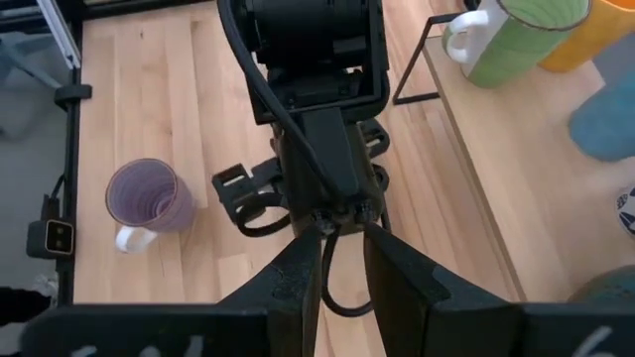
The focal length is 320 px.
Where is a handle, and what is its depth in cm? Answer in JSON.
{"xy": [135, 237], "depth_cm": 39.2}
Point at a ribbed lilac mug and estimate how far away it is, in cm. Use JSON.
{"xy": [149, 194], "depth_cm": 44.9}
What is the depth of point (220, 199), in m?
0.29
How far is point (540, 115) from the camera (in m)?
0.37
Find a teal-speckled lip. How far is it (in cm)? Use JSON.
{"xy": [573, 25], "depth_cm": 28.4}
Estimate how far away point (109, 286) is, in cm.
43.9
